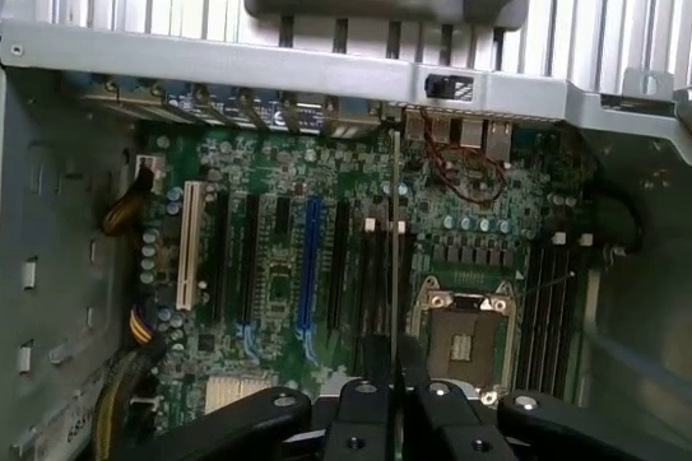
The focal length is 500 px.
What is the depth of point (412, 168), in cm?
34.7
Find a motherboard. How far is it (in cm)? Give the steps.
Location: (266, 268)
Edges: (138, 278), (527, 265)
Size in the image = sqrt((527 - 138)^2 + (278 - 265)^2) = 389 px
Real size: about 27.5 cm
Depth = focal length * real size / size in the image = 500 * 27.5 / 389 = 35.3 cm
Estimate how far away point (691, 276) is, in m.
0.28
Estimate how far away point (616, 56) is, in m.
0.38
